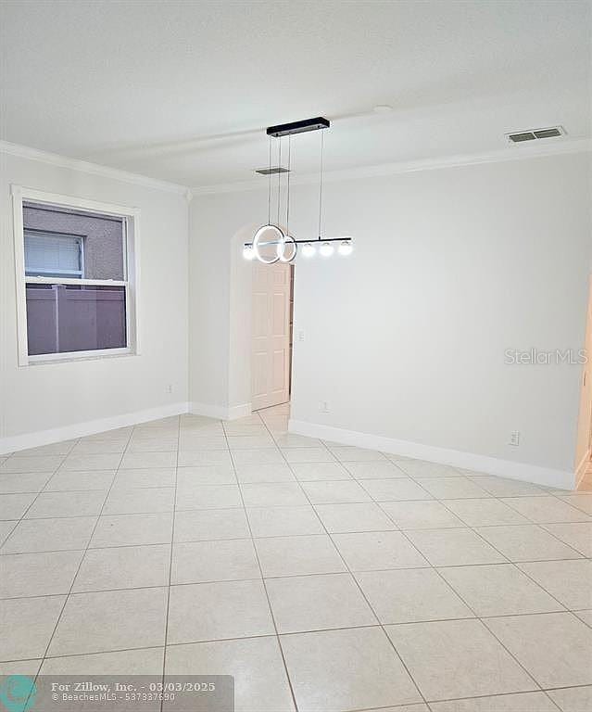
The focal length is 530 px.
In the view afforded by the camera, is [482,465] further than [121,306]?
No

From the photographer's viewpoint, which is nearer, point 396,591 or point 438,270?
point 396,591

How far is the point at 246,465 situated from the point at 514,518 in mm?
2256

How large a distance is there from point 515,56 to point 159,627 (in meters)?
3.28

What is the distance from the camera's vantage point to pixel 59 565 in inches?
119

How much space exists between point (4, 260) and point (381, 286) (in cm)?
348

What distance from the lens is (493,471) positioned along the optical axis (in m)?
4.71

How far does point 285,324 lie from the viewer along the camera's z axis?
24.6ft

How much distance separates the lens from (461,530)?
3592 mm

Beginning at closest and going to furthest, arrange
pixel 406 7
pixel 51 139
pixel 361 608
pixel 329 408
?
1. pixel 406 7
2. pixel 361 608
3. pixel 51 139
4. pixel 329 408

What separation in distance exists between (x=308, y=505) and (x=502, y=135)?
3.13 m

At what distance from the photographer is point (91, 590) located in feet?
9.13

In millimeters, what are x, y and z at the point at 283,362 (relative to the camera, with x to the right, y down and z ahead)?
(-172, 86, 7590)

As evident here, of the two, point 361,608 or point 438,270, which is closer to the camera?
point 361,608

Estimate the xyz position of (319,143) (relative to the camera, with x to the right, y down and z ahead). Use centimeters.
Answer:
(19, -171, 429)

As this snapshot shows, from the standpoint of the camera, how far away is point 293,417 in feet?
19.6

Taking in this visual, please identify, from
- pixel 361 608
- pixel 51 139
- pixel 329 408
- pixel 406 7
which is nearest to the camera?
pixel 406 7

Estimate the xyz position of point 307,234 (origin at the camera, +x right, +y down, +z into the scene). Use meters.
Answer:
(0.12, -1.29, 5.66)

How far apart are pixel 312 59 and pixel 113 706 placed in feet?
10.1

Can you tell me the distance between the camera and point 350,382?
5.50 meters

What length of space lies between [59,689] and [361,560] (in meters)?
1.70

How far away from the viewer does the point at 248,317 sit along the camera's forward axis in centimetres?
668

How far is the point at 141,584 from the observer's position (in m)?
2.84
